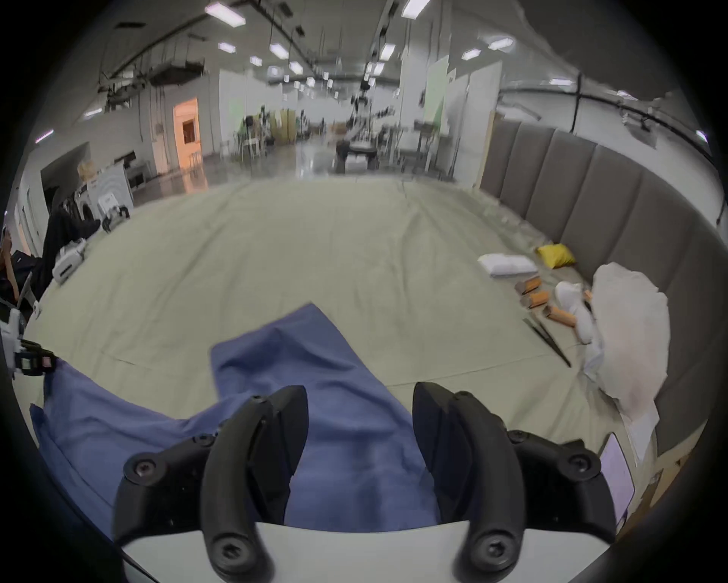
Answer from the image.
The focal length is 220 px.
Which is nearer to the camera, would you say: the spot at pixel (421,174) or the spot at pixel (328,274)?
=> spot at pixel (328,274)
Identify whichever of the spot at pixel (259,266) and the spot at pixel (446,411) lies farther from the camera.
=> spot at pixel (259,266)
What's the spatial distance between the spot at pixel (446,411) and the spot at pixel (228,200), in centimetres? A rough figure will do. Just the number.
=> 73
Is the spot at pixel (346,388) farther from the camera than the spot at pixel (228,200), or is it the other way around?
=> spot at pixel (228,200)
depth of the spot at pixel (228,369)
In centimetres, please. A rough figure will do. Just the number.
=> 19
